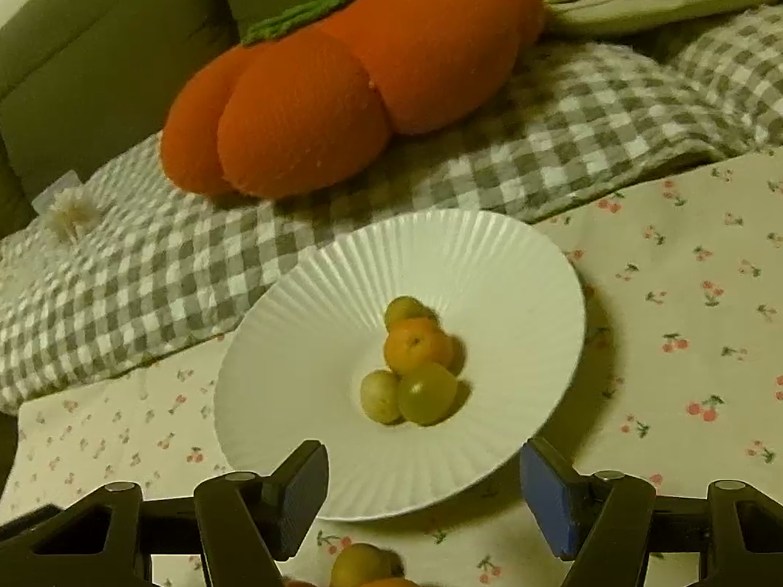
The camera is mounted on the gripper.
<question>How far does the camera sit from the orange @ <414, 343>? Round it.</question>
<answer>around 12 in</answer>
